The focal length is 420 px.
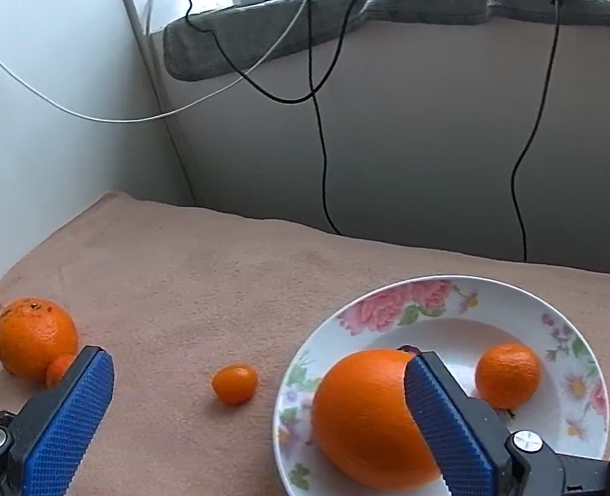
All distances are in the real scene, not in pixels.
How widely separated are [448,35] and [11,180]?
19.89 inches

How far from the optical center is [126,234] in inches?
17.29

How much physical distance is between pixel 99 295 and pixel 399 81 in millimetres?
367

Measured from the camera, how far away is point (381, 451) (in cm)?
15.8

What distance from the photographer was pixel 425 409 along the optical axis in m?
0.100

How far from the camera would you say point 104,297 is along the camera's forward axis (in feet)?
1.175

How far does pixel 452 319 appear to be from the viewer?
0.818 ft

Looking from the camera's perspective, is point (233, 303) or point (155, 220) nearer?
point (233, 303)

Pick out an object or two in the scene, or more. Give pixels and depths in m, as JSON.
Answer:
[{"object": "windowsill", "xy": [422, 3], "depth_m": 0.337}, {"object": "smaller mandarin", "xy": [507, 375], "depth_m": 0.192}]

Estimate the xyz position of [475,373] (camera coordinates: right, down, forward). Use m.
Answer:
(0.096, 0.069, 0.212)

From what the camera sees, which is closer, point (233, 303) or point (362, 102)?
point (233, 303)

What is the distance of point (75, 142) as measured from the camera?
0.471m

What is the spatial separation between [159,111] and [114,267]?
305mm

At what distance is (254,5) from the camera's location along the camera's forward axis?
0.428 meters

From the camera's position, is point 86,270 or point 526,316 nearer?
point 526,316

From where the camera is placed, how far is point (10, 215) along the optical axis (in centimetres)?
40.5

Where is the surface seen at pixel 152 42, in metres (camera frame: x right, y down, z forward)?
(-0.213, -0.297, 0.517)

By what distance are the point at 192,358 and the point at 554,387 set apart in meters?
0.241
